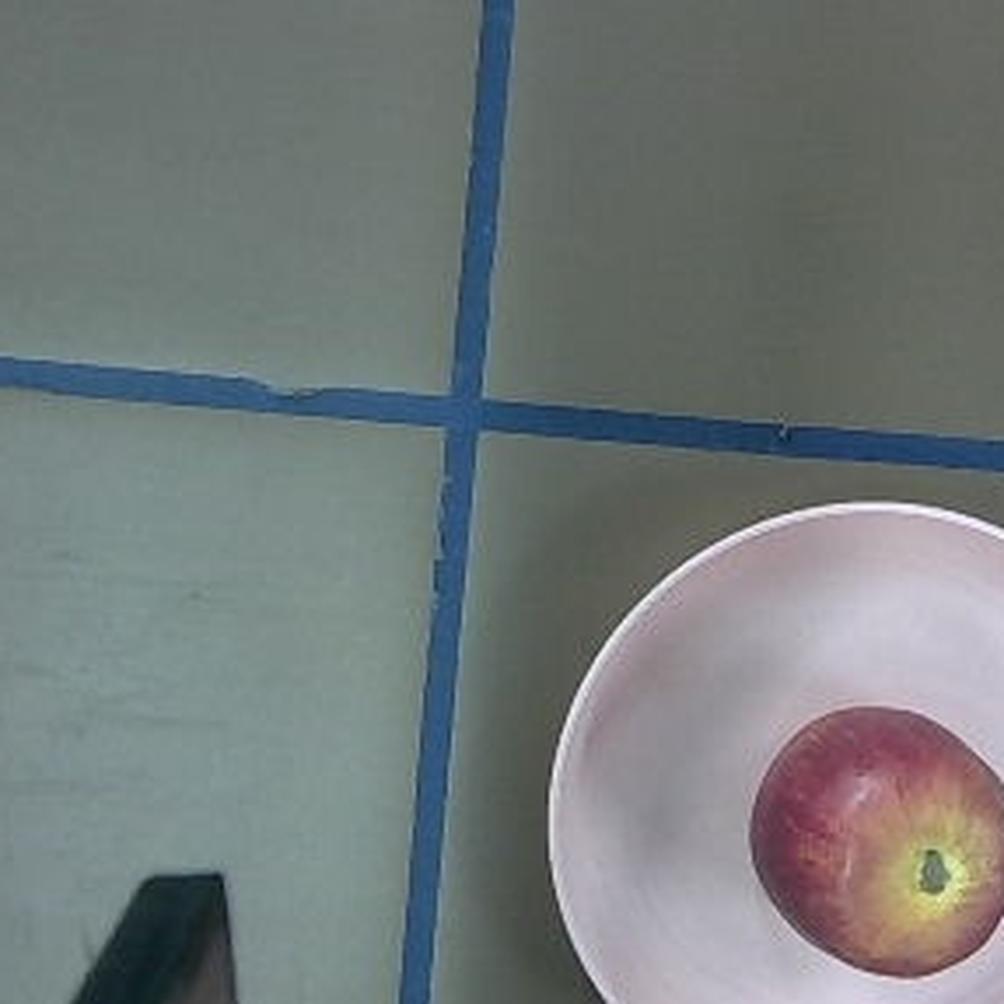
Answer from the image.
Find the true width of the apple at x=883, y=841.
Maybe 0.076 m.
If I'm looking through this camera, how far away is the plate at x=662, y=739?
Close to 0.518 m.
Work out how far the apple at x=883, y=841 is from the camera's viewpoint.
That's 0.456 m.
